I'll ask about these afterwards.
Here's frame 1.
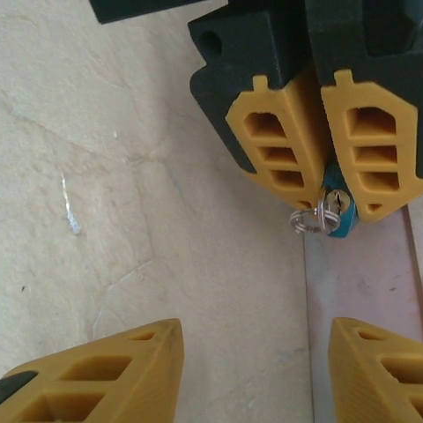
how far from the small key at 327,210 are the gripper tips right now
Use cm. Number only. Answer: 4.4
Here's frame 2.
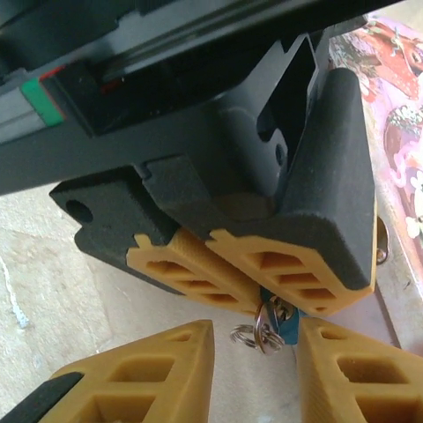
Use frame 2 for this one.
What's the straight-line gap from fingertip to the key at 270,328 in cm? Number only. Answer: 0.8
